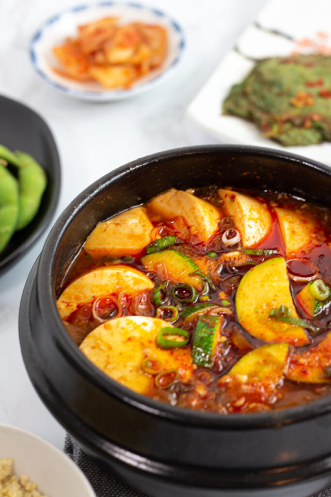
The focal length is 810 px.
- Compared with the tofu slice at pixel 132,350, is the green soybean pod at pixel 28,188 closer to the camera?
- no
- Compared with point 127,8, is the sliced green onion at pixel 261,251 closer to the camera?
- yes
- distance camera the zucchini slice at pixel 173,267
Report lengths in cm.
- Maybe 34.9 centimeters.
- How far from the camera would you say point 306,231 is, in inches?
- It's 14.4 inches away.
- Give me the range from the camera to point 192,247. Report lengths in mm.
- The camera is 361 millimeters from point 192,247.
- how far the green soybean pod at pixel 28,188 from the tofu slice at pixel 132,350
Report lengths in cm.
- About 18.3 centimeters.
